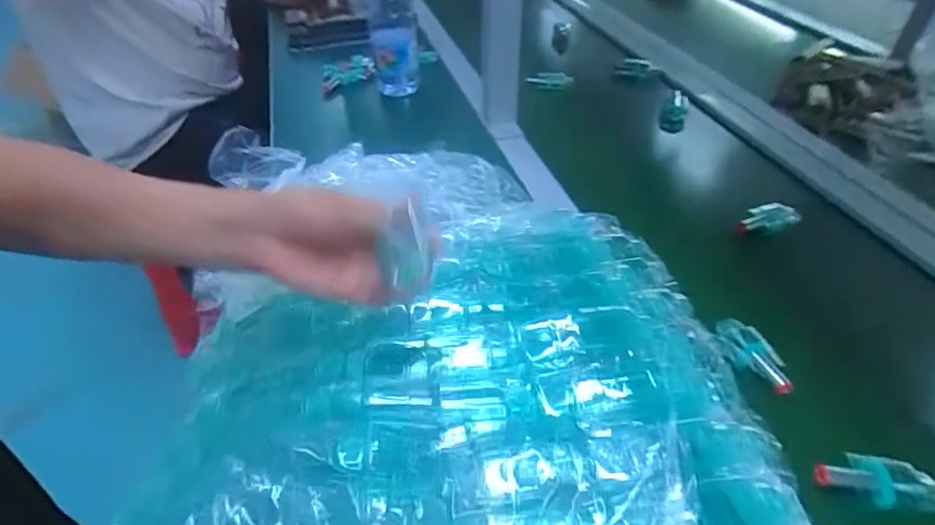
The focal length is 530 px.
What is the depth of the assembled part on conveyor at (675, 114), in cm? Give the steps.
Opposite edges: (679, 90), (668, 133)
Real size ≈ 6.8 cm
Size in the image = √((679 - 668)² + (133 - 90)²) = 44 px
Distance from the camera = focal length · real size / size in the image = 530 · 6.8 / 44 = 81.9 cm
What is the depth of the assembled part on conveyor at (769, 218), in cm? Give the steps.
Opposite edges: (737, 230), (800, 214)
Real size ≈ 7.5 cm
Size in the image = √((800 - 737)² + (230 - 214)²) = 65 px
Distance from the camera = focal length · real size / size in the image = 530 · 7.5 / 65 = 61.2 cm
